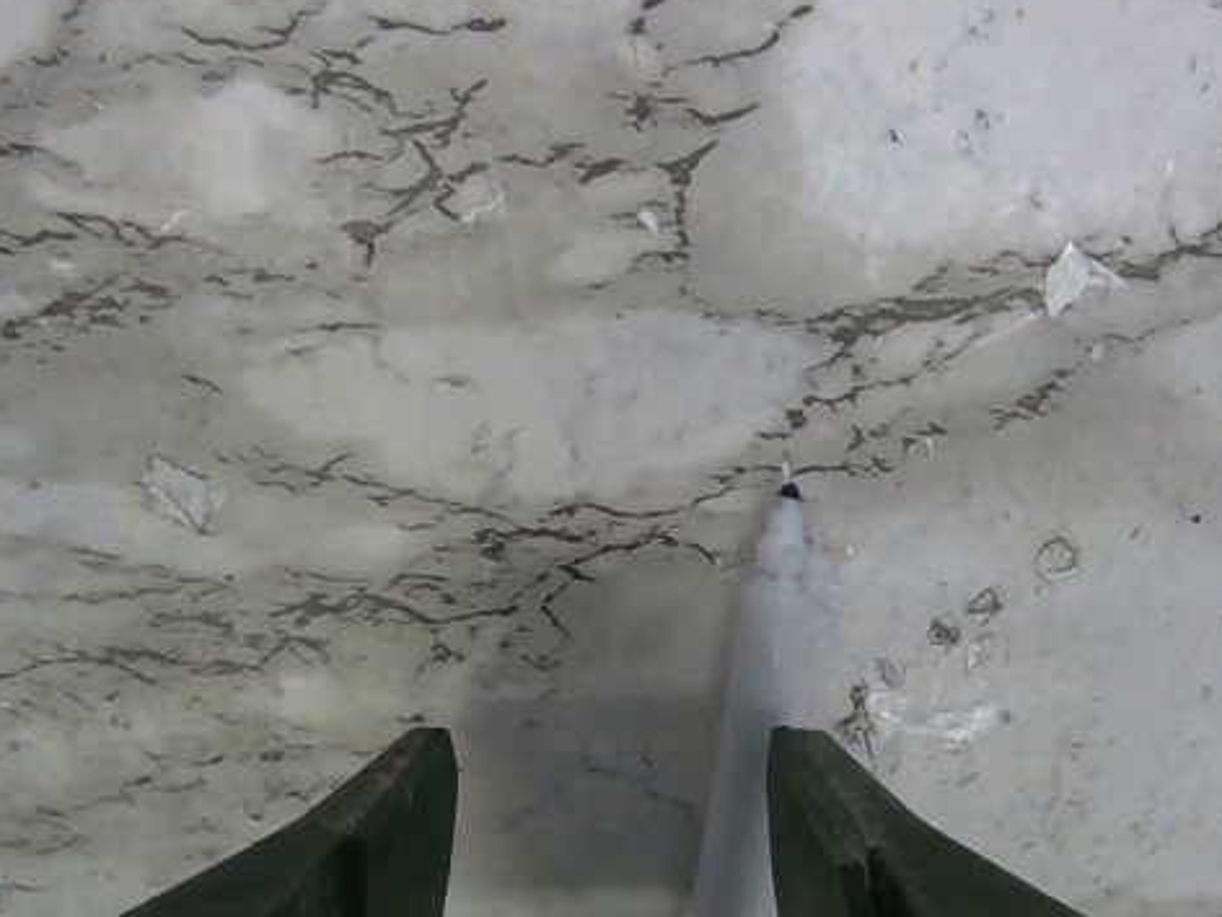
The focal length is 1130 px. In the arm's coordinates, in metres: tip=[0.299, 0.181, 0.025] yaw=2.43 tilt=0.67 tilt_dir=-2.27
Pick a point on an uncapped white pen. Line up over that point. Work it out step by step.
Uncapped white pen: at (739, 762)
Where the gripper would land: (617, 723)
Error right in the picture ≈ 0.017 m
Error up in the picture ≈ -0.006 m
Picture right, in the arm's axes = (cos(yaw), sin(yaw)) = (cos(2.43), sin(2.43)) = (-0.757, 0.653)
Picture up, in the arm's axes = (-sin(yaw), cos(yaw)) = (-0.653, -0.757)
Move = error right × picture right + error up × picture up = 0.017 × (-0.757, 0.653) + (-0.006) × (-0.653, -0.757) = (-0.009, 0.016) m
Target = tip + move = (0.299, 0.181) + (-0.009, 0.016) = (0.290, 0.197) m
Length of the move = √((-0.009)² + 0.016²) = 0.018 m
Lined up before moving (within 0.02 m)? 0.018 < 0.02, so yes
